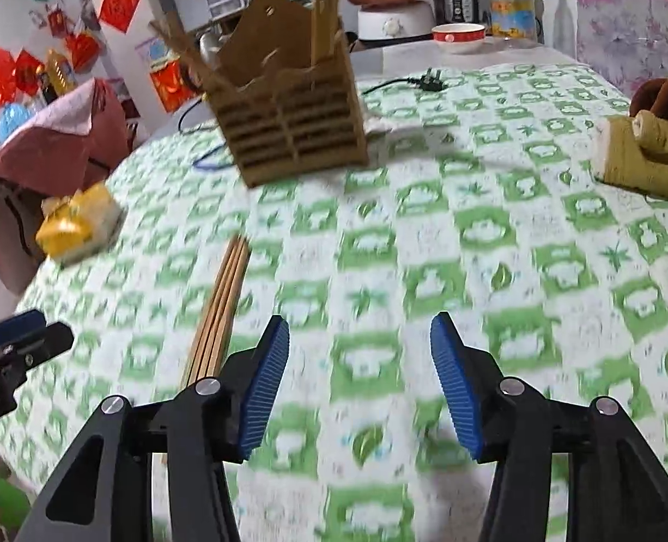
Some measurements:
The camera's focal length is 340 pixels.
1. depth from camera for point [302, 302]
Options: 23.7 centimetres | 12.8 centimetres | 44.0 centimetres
23.7 centimetres
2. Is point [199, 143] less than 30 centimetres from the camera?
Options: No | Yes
No
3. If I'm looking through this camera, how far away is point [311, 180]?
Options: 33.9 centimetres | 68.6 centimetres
33.9 centimetres
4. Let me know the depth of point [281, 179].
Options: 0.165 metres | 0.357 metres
0.357 metres
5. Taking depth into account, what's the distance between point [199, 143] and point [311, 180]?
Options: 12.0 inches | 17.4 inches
12.0 inches
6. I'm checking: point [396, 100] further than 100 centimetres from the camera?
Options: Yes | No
No
